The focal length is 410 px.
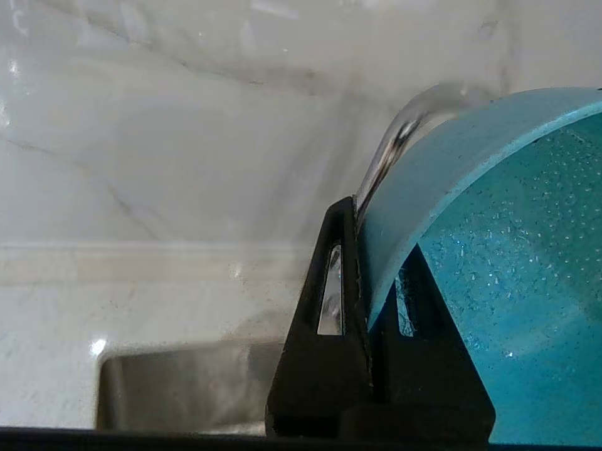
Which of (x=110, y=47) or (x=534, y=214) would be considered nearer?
(x=534, y=214)

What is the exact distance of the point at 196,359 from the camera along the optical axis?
46.5 cm

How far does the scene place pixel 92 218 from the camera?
19.10 inches

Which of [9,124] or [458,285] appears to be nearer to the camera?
[458,285]

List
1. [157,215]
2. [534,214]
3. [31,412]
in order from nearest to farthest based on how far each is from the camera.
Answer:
1. [534,214]
2. [31,412]
3. [157,215]

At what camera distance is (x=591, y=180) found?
136 mm

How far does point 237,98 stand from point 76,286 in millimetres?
283

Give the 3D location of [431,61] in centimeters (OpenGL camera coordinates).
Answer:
(15.0, 18.9, -46.3)

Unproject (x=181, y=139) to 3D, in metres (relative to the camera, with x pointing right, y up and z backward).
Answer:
(-0.129, 0.093, -0.453)

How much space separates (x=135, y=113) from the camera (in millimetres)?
425

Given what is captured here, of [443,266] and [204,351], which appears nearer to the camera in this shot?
[443,266]

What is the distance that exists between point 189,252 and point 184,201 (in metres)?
0.07

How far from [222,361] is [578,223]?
419mm

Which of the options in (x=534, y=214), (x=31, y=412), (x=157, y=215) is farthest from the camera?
(x=157, y=215)

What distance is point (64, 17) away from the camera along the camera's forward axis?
0.35 metres

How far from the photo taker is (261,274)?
1.846 feet

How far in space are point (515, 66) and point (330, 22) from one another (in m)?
0.25

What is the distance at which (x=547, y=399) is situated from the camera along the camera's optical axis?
0.15 metres

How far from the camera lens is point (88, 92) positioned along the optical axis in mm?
403

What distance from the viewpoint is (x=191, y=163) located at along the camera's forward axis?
1.550 feet

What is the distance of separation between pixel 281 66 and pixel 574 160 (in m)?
0.34

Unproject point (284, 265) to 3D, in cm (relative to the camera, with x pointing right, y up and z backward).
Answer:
(-2.2, -5.7, -57.9)

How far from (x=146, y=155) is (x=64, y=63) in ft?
0.37
